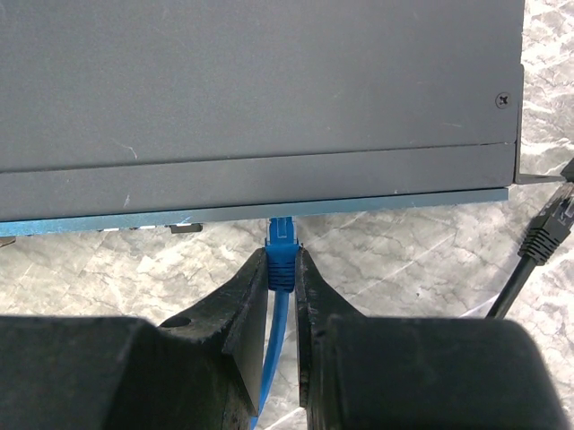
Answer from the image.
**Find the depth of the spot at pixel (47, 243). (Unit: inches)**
Its depth is about 6.2 inches.

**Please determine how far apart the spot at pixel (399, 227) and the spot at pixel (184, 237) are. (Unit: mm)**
Looks like 102 millimetres.

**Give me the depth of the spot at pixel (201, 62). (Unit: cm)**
It's roughly 10.9 centimetres from the lens.

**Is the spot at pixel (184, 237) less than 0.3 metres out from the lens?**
Yes

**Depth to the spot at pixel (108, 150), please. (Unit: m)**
Approximately 0.111 metres.

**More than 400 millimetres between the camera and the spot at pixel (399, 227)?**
No

